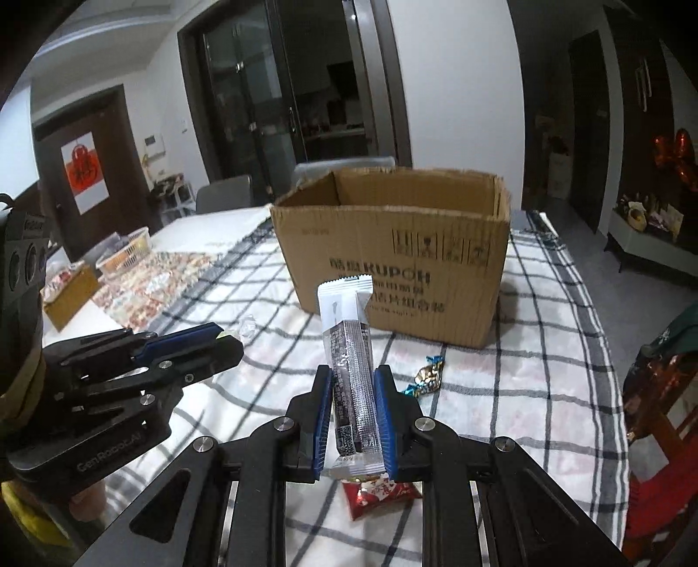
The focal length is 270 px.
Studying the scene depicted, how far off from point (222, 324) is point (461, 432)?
1.119 feet

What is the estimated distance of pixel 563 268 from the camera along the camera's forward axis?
0.341 m

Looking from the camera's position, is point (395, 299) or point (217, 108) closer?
point (395, 299)

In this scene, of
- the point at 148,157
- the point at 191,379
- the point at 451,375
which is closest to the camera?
the point at 191,379

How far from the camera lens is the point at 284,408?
0.806 ft

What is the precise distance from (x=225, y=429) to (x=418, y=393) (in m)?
0.196

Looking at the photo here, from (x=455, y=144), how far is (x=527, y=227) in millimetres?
890

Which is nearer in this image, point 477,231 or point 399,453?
point 399,453

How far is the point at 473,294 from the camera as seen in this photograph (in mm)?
219

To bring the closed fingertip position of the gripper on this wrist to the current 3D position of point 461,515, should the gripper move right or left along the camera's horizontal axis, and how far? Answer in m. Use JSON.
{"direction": "right", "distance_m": 0.023}

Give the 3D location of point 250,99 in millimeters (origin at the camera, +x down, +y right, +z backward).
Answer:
(-1356, -692, -1338)

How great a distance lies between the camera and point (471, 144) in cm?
105.6

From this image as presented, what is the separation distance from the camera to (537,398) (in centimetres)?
20.1

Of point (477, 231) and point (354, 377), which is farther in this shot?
point (477, 231)

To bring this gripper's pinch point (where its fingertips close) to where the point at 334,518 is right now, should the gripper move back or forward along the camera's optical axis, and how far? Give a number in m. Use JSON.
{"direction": "forward", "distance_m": 0.027}

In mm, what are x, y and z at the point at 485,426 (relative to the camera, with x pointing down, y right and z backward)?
(110, 116, -197)

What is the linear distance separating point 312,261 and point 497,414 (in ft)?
0.785

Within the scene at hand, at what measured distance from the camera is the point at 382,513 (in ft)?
0.511

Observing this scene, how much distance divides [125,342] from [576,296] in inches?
19.17

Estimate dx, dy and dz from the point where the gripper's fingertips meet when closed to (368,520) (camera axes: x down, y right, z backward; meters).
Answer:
(0.130, 0.011, -0.024)

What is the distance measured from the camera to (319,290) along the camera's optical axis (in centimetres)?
15.3

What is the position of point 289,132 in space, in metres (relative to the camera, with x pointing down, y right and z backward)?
(-1.070, -0.402, -1.443)

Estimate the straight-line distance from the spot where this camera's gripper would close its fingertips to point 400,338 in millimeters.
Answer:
175

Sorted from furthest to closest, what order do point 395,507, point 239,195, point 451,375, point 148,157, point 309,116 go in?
point 309,116, point 148,157, point 239,195, point 451,375, point 395,507

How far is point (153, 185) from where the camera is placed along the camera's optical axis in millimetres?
1714

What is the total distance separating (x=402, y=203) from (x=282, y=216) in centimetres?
16.7

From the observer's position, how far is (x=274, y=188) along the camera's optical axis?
5.859ft
